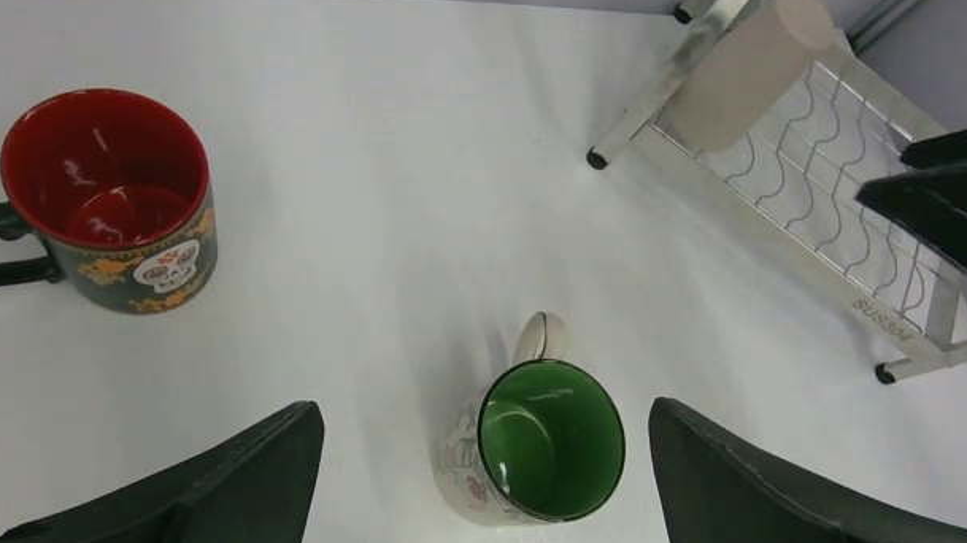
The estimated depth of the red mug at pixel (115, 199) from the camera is 439 mm.
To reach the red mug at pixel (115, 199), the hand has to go left.
